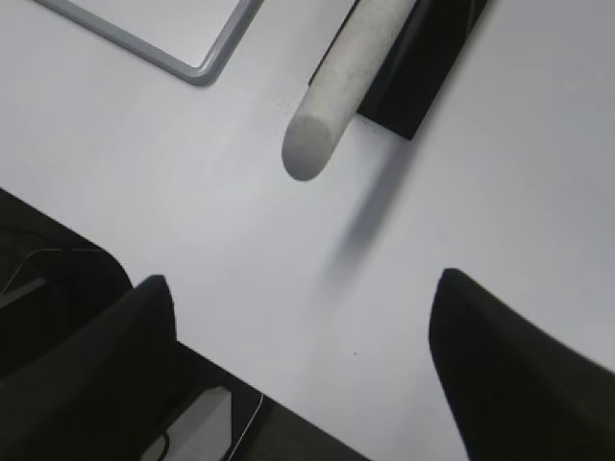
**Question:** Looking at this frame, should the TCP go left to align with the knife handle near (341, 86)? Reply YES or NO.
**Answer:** NO

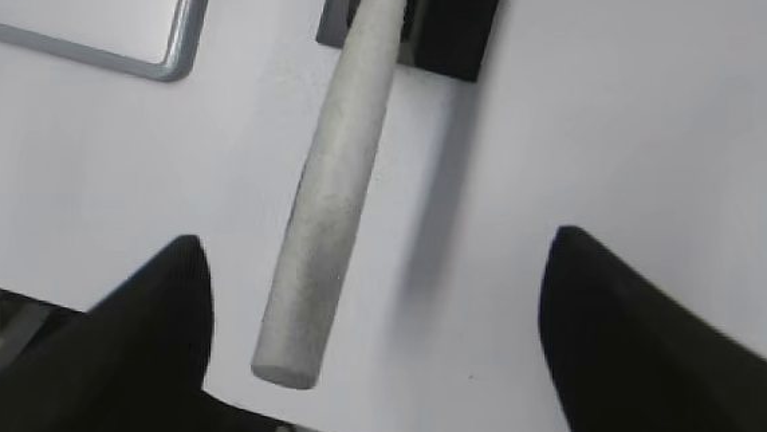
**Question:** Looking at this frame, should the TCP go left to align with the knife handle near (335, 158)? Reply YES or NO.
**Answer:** YES

